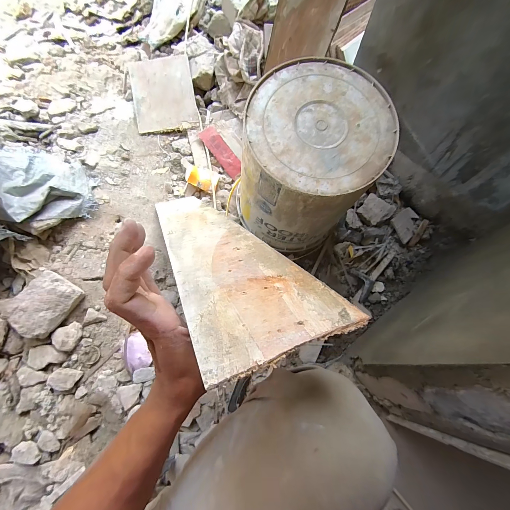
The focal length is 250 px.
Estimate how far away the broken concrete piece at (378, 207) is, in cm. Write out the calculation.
Edge pixels: (384, 200), (365, 224)
Actual size ≈ 9.4 cm
Size in the image = √((384 - 365)² + (224 - 200)²) = 31 px
Depth = focal length · actual size / size in the image = 250 · 9.4 / 31 = 75.8 cm
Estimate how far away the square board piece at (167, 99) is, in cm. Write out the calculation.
Edge pixels: (157, 58), (169, 132)
Actual size ≈ 25.4 cm
Size in the image = √((169 - 157)² + (132 - 58)²) = 75 px
Depth = focal length · actual size / size in the image = 250 · 25.4 / 75 = 84.7 cm
